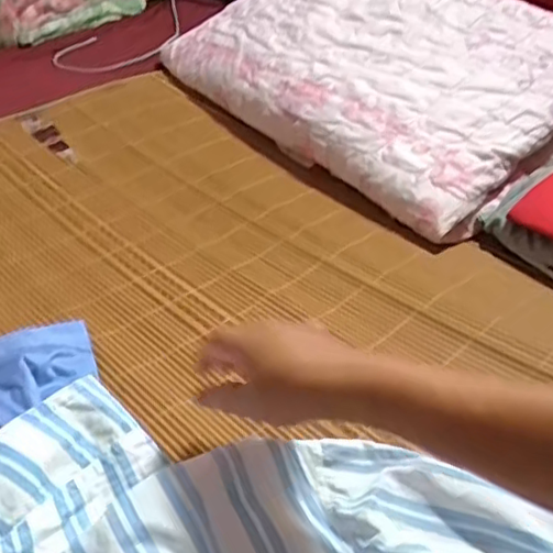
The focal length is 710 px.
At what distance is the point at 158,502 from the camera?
0.50 m

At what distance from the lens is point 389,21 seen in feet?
3.46

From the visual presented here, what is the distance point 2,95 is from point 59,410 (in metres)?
0.88

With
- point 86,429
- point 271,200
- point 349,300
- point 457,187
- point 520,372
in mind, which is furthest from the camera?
point 271,200

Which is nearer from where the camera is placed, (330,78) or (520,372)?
(520,372)

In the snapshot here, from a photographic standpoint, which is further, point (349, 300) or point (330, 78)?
point (330, 78)

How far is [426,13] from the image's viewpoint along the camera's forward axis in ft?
3.45

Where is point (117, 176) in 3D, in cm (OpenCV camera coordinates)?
(-22.4, -14.1, 101.1)

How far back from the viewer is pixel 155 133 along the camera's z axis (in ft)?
3.58

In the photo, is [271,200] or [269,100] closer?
[271,200]

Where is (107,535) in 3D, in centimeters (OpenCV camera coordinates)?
(-11.6, 17.8, 48.5)

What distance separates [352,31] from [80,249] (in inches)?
20.65

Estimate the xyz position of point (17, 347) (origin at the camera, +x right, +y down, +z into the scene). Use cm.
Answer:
(-23.2, 6.4, 64.1)

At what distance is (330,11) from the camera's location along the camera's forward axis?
3.644 ft

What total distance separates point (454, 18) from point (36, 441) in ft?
2.74

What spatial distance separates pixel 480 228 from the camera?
0.83 m

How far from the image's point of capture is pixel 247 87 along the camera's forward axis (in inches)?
42.00

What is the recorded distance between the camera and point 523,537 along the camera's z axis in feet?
1.51

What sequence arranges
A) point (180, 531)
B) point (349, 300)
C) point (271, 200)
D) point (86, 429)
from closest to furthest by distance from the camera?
point (180, 531)
point (86, 429)
point (349, 300)
point (271, 200)

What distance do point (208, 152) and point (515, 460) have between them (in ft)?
2.48

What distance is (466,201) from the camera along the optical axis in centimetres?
83.0

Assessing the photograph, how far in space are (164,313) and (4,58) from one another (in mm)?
827

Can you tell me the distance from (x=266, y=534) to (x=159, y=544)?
75mm
